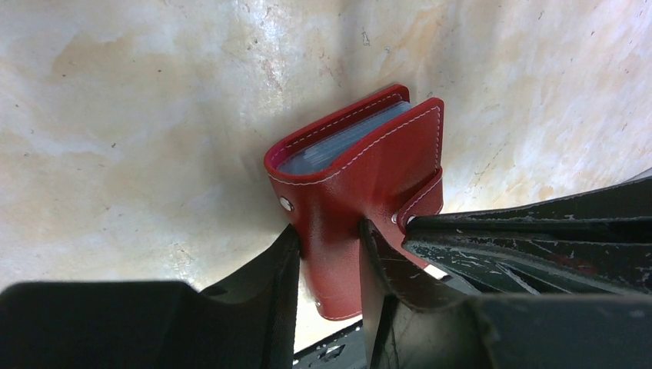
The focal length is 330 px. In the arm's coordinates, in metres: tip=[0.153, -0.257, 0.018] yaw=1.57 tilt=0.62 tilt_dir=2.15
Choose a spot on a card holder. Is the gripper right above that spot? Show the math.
Card holder: at (354, 168)
Spot straight below the gripper: (331, 227)
Gap right in the image ≈ 0.000 m
Gap up in the image ≈ 0.037 m
Image right, in the arm's axes = (cos(yaw), sin(yaw)) = (cos(1.57), sin(1.57)) = (0.001, 1.000)
Image up, in the arm's axes = (-sin(yaw), cos(yaw)) = (-1.000, 0.001)
Move = gap right × image right + gap up × image up = 0.000 × (0.001, 1.000) + 0.037 × (-1.000, 0.001) = (-0.037, 0.000) m
New position = tip + move = (0.153, -0.257) + (-0.037, 0.000) = (0.116, -0.257) m
Distance to move = √((-0.037)² + 0.000²) = 0.037 m
Lined up (within 0.02 m)? 0.037 ≥ 0.02, so no
